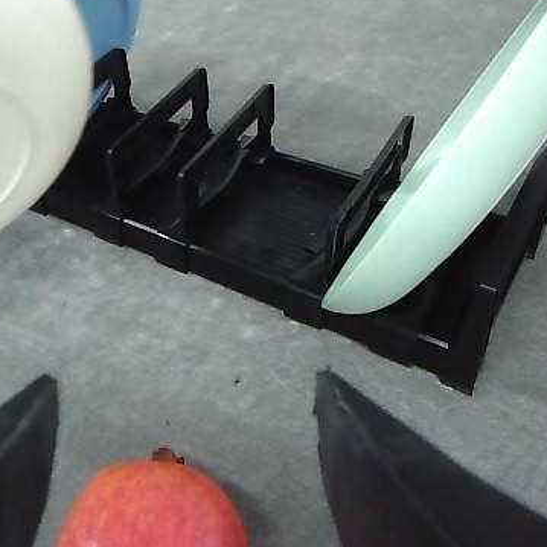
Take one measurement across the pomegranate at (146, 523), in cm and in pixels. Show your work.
Real size ≈ 6.9 cm
Opposite edges: (64, 523), (243, 523)
Apparent size = 243 − 64 = 179 px
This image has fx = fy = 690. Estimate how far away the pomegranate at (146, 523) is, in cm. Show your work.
Distance = focal length × real size / apparent size = 690 × 6.9 / 179 = 26.6 cm
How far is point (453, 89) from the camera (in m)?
0.528
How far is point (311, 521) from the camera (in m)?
0.313
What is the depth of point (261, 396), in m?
0.362
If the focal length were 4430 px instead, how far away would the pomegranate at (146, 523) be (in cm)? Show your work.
Distance = focal length × real size / apparent size = 4430 × 6.9 / 179 = 170.8 cm
